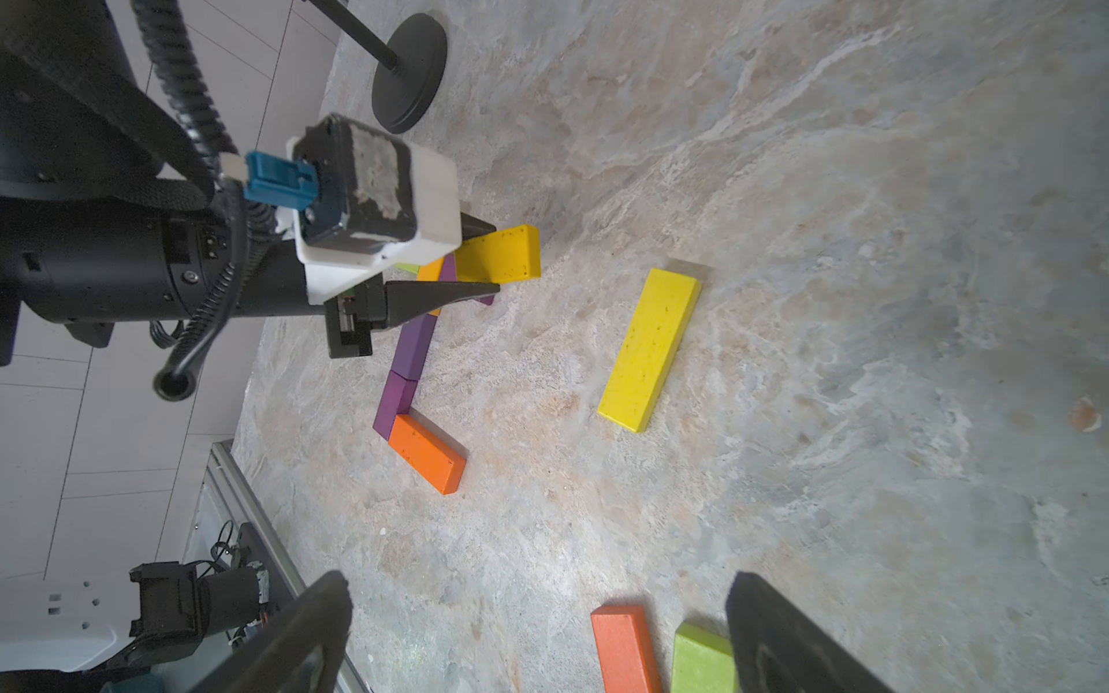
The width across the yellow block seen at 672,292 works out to 31 millimetres.
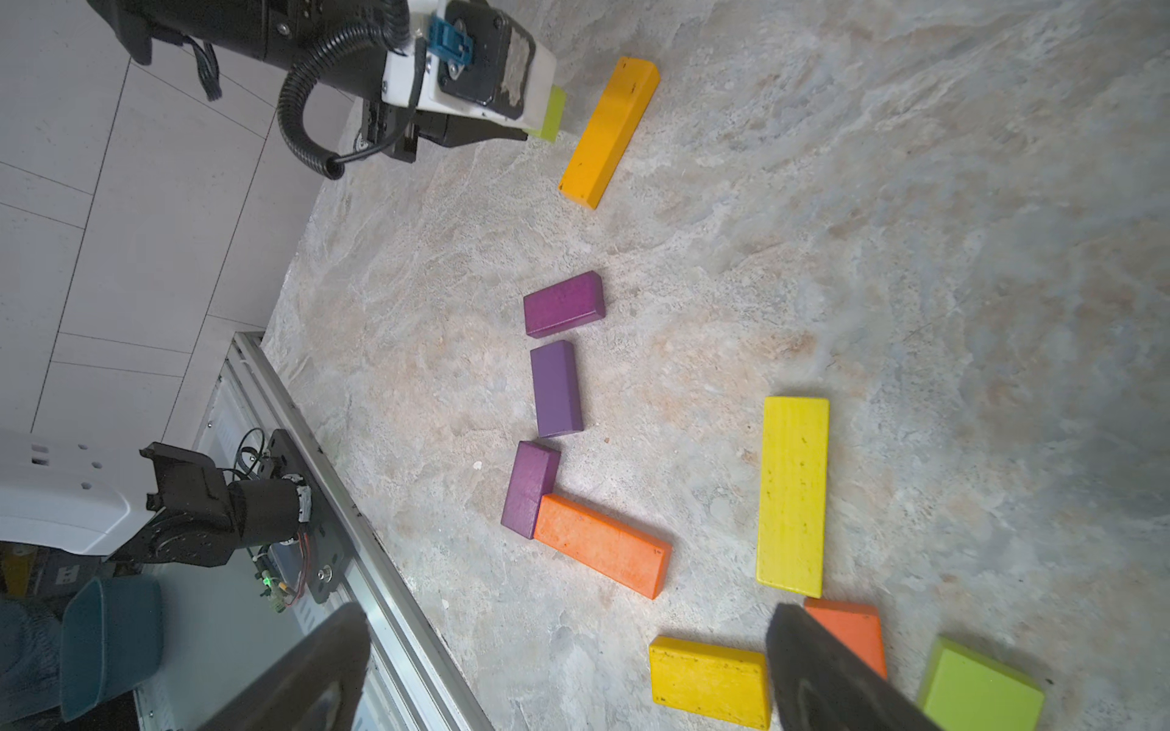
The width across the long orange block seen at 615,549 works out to 32 millimetres.
